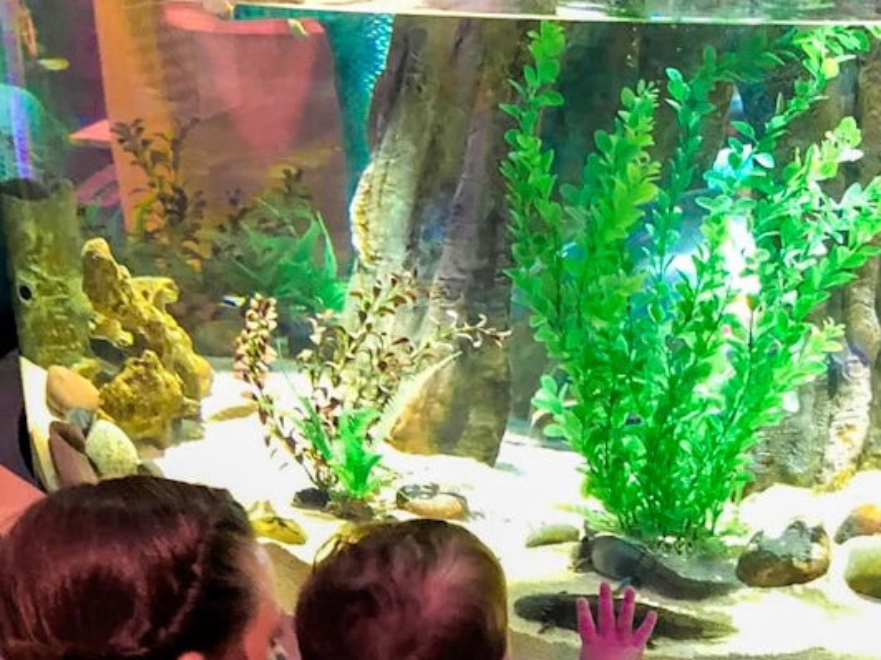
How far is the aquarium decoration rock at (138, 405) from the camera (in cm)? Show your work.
Opposite edges: (108, 378), (173, 441)
Actual size ≈ 16.5 cm
Size in the image = √((173 - 108)² + (441 - 378)²) = 91 px
Focal length ≈ 1450 px
Distance from the camera = focal length × actual size / size in the image = 1450 × 16.5 / 91 = 262.9 cm
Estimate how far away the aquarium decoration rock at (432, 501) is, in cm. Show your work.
Opposite edges: (395, 498), (468, 504)
Actual size ≈ 12.2 cm
Size in the image = √((468 - 395)² + (504 - 498)²) = 73 px
Distance from the camera = focal length × actual size / size in the image = 1450 × 12.2 / 73 = 242.3 cm
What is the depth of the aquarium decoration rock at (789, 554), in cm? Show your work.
Opposite edges: (737, 574), (830, 541)
Actual size ≈ 14.8 cm
Size in the image = √((830 - 737)² + (574 - 541)²) = 99 px
Distance from the camera = focal length × actual size / size in the image = 1450 × 14.8 / 99 = 216.8 cm
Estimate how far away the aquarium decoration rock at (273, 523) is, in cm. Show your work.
Opposite edges: (248, 507), (302, 545)
Actual size ≈ 10.5 cm
Size in the image = √((302 - 248)² + (545 - 507)²) = 66 px
Distance from the camera = focal length × actual size / size in the image = 1450 × 10.5 / 66 = 230.7 cm
